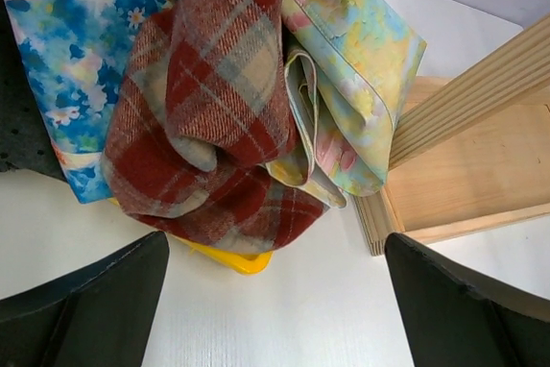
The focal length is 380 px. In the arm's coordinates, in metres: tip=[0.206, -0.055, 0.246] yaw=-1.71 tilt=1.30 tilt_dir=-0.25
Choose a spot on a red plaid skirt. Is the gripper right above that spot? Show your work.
Red plaid skirt: at (205, 128)
Spot straight below the gripper: (179, 302)
Offset right in the picture ≈ -0.023 m (as if seen from straight overhead; perspective puts the point's pixel right of the landing spot)
Offset up in the picture ≈ 0.081 m
Picture right, in the arm's axes = (cos(yaw), sin(yaw)) = (cos(-1.71), sin(-1.71)) = (-0.139, -0.990)
Picture up, in the arm's axes = (-sin(yaw), cos(yaw)) = (0.990, -0.139)
Move = offset right × picture right + offset up × picture up = -0.023 × (-0.139, -0.990) + 0.081 × (0.990, -0.139) = (0.083, 0.012) m
Target = tip + move = (0.206, -0.055) + (0.083, 0.012) = (0.289, -0.043) m
Length of the move = √(0.083² + 0.012²) = 0.084 m
Lined up (within 0.02 m)? 0.084 ≥ 0.02, so no
